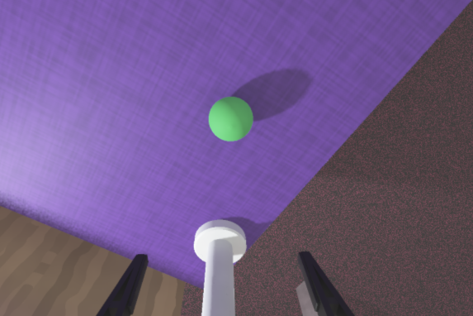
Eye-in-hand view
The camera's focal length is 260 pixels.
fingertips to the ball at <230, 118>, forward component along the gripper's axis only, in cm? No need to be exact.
Close to 20 centimetres.
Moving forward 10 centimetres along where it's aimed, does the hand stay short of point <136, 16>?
Yes.
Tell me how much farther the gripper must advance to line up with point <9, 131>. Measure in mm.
Around 264 millimetres to go.
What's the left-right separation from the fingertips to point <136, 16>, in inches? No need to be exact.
4 inches left.
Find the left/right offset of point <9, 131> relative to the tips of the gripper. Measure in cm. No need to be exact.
Something like 31 centimetres left.
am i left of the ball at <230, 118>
Yes.
